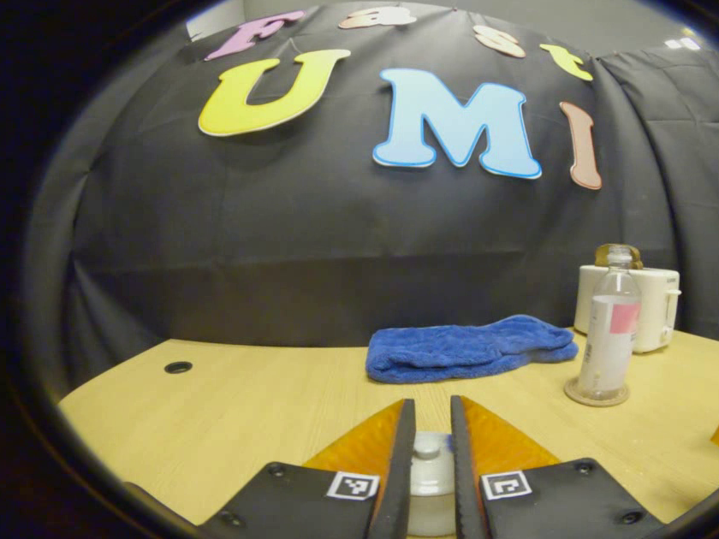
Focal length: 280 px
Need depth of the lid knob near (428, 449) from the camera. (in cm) approximately 8.4 centimetres
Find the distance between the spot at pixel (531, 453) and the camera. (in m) approximately 0.063 metres
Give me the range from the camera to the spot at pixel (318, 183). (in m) approximately 0.486 metres
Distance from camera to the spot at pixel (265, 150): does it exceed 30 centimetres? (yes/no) yes
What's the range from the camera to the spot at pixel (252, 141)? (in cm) approximately 48.3 centimetres
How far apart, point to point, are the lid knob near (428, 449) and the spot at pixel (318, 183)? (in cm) approximately 49.0 centimetres
